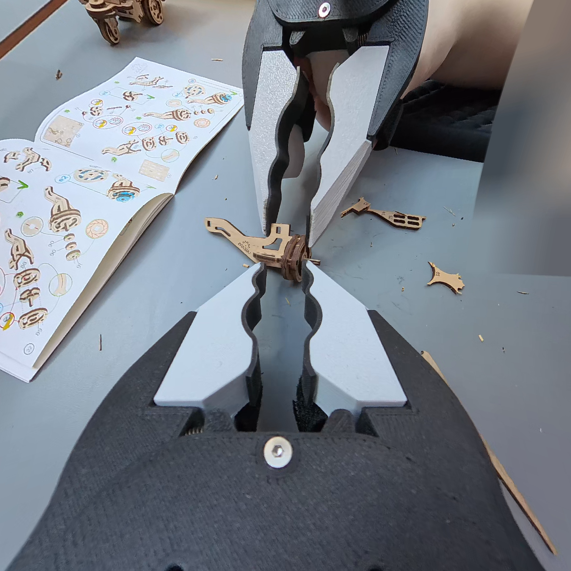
camera to the booklet at (102,173) distance pls
Give it in m.
Answer: It's about 0.188 meters away.
Depth of pixel (295,277) from the viewer, in m?
Answer: It's roughly 0.156 meters from the lens.
Depth-wise, how much farther is pixel (95,159) than pixel (562,431), in m?
Answer: The gap is 0.063 meters.
how far is it pixel (295,277) to the booklet at (102,173)
Give it in m.
Answer: Estimated: 0.174 meters.
What's the camera's distance to pixel (63,439), in m?
Answer: I'd say 0.129 meters.
Pixel (63,430): less than 0.2 meters from camera?
Answer: Yep.
